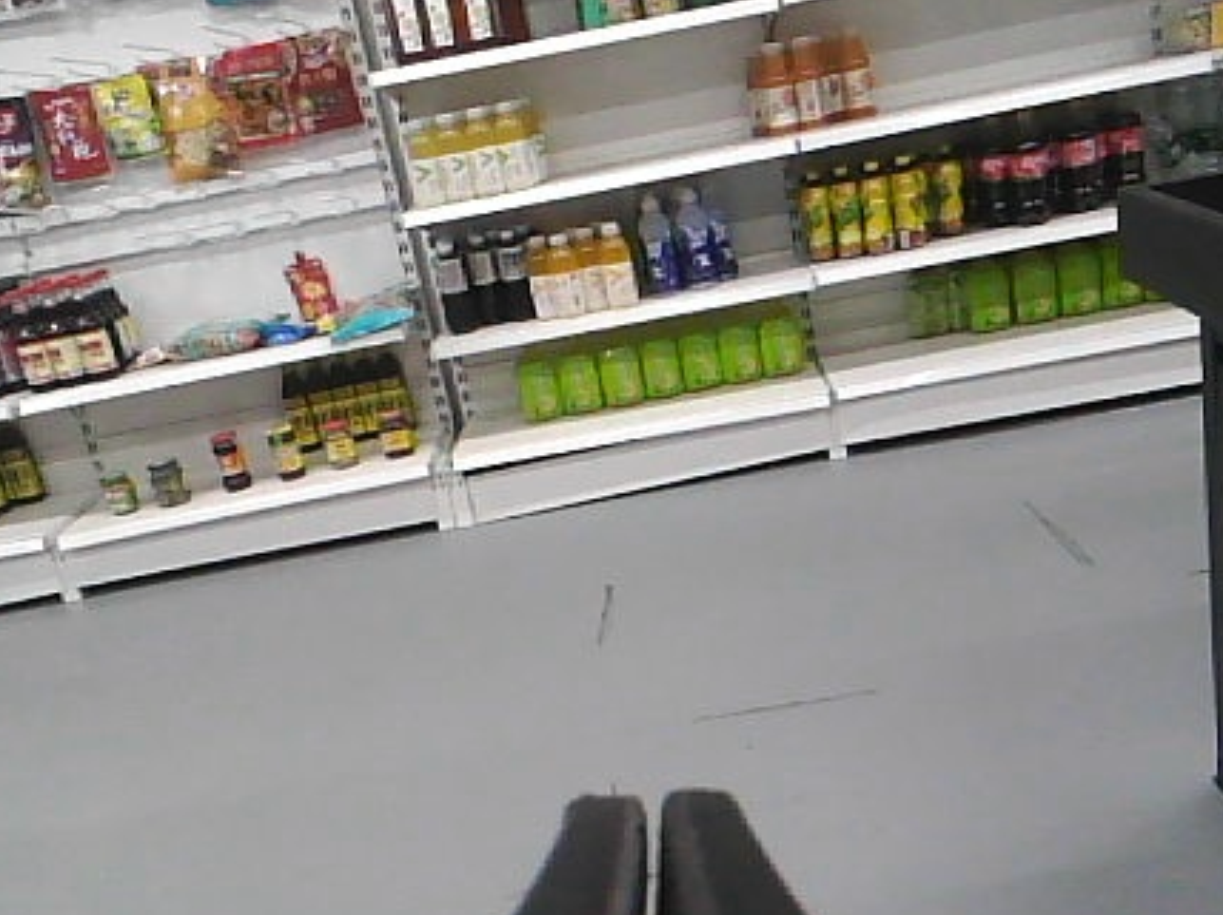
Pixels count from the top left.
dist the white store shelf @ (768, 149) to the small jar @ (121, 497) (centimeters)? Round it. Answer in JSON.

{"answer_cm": 170}

